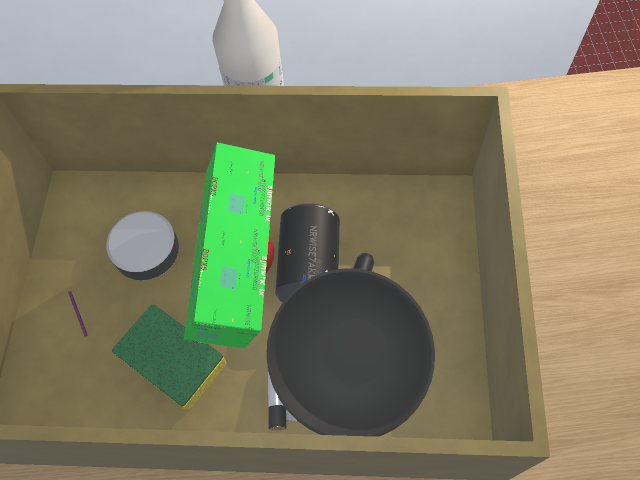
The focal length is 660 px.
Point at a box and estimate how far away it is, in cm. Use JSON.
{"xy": [231, 248], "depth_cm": 68.2}
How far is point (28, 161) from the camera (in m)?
0.84
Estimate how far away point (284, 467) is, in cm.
68.4
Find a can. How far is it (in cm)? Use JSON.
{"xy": [142, 245], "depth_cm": 81.7}
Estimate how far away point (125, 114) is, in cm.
79.3
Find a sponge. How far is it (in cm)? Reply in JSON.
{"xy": [169, 357], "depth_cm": 75.5}
